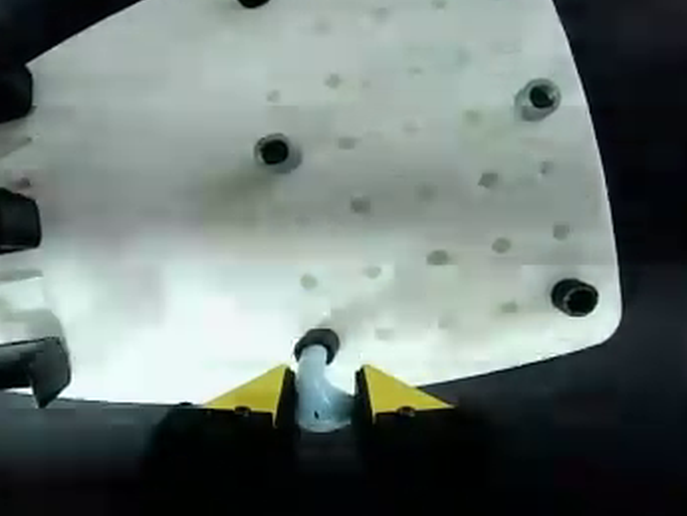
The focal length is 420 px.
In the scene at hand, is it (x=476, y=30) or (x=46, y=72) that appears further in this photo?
(x=46, y=72)

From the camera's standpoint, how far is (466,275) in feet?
0.409

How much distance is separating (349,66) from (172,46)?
0.068 metres

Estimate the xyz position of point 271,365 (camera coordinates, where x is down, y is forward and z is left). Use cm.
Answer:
(3.6, 13.7, 2.4)

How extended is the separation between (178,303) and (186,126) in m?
0.062

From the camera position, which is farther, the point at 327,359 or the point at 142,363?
the point at 142,363

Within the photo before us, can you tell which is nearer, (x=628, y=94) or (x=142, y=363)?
(x=628, y=94)

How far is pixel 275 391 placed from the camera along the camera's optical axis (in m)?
0.099

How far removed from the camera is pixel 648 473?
0.126m

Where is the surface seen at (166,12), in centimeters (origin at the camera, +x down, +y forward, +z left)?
(-9.2, 13.1, 6.8)

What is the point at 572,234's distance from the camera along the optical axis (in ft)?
0.388

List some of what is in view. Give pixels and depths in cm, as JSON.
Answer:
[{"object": "small earbud", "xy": [317, 363], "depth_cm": 11.5}]

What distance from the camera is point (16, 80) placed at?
0.414ft

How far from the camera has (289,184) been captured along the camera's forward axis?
13.0 centimetres

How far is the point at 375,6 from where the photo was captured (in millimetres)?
120

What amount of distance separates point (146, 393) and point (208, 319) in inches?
1.80

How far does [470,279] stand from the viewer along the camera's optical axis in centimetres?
12.4

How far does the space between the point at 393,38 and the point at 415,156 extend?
0.129ft
